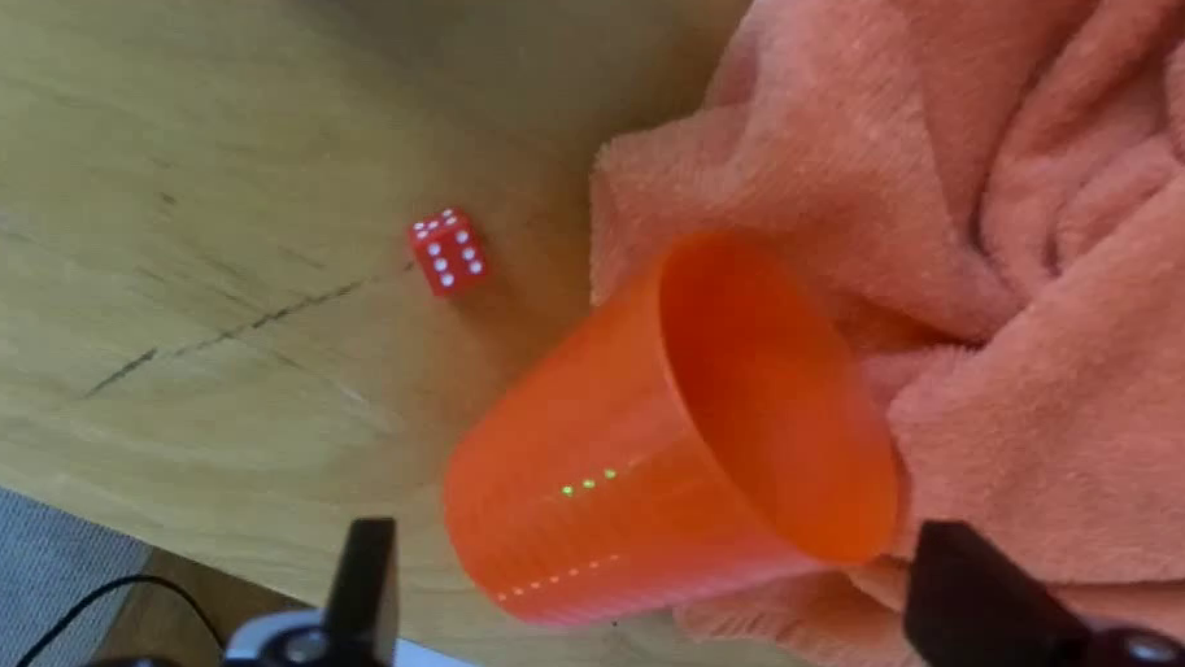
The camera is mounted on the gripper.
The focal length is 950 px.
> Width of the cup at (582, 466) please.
68 millimetres.
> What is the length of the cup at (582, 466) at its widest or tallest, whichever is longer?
100 millimetres.
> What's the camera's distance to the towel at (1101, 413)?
193 millimetres.
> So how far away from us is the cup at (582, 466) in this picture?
191 millimetres.
